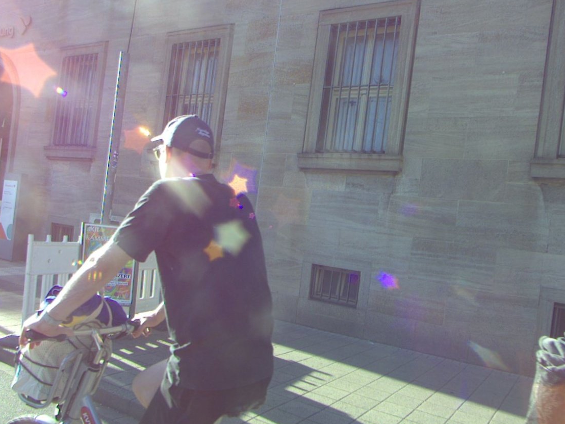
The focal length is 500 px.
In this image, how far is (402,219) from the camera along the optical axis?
706cm

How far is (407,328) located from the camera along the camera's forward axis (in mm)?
6830

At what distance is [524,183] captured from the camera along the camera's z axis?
20.6ft

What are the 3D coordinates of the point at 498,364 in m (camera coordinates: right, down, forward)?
(2.71, 1.83, 6.15)

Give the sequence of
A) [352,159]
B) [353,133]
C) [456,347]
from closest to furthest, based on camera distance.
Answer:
[456,347] → [352,159] → [353,133]

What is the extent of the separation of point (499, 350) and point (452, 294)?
88cm

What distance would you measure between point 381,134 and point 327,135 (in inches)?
32.4

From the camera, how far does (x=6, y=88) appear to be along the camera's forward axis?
591 inches

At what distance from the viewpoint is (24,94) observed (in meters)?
12.3

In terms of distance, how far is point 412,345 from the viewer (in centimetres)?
676

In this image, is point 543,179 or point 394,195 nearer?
point 543,179

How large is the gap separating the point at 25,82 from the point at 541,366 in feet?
40.4

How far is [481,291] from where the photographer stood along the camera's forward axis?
6.41 metres

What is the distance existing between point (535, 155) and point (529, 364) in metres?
2.47

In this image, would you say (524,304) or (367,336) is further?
(367,336)

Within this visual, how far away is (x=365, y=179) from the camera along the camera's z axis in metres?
7.43

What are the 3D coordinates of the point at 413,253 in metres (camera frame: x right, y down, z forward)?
(1.83, 0.56, 6.92)

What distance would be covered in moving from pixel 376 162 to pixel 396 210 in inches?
28.3

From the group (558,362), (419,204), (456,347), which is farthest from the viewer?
(419,204)

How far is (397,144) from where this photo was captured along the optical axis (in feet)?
23.5

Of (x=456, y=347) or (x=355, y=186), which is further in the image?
(x=355, y=186)

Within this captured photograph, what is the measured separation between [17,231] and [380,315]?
8582mm

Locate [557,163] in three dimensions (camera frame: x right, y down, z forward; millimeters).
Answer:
(3283, -556, 5985)
